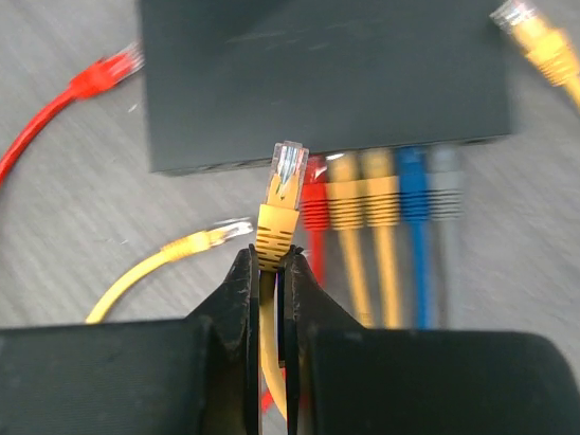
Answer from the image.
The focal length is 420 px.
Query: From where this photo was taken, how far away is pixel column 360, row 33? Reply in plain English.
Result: That's 0.174m.
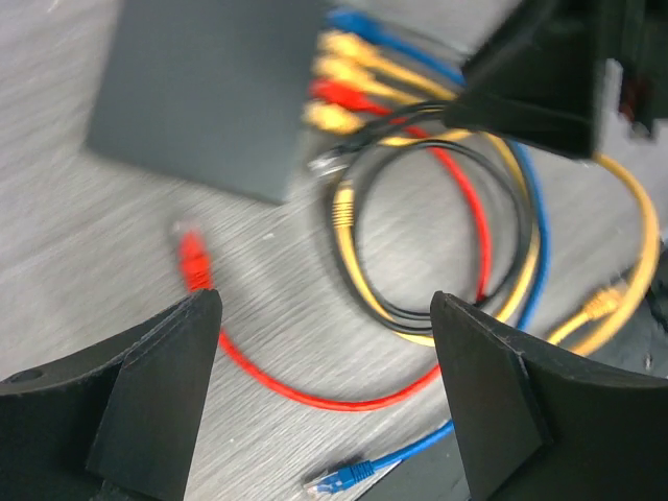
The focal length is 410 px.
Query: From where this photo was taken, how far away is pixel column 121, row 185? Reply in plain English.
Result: That's 0.216m.
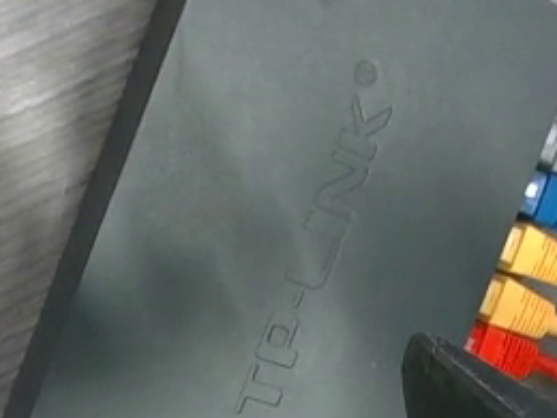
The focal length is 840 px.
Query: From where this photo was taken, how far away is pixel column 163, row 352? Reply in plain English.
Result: That's 0.181m.
